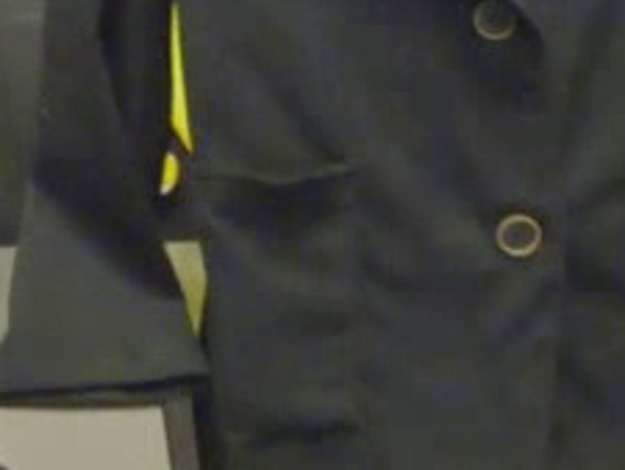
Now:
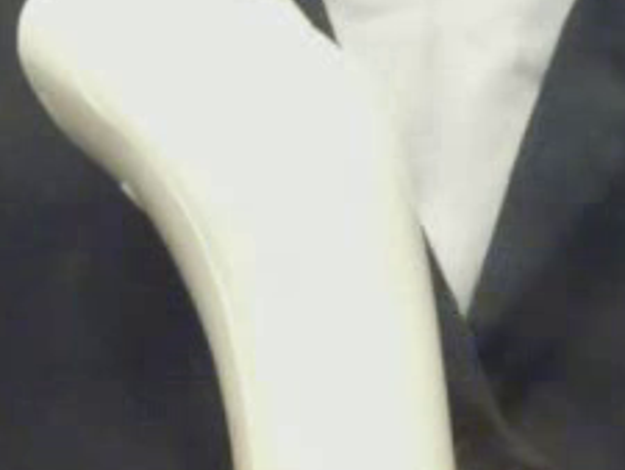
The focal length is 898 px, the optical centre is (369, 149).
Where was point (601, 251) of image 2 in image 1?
out of view
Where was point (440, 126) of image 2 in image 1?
out of view
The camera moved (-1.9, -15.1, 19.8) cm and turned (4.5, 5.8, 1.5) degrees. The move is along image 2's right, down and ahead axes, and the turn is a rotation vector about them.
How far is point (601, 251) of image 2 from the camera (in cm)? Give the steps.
Same point in image 1: out of view, so can't triangulate
Estimated depth ≈ 27.7 cm
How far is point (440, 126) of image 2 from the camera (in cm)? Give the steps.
Same point in image 1: out of view, so can't triangulate
Estimated depth ≈ 27.1 cm
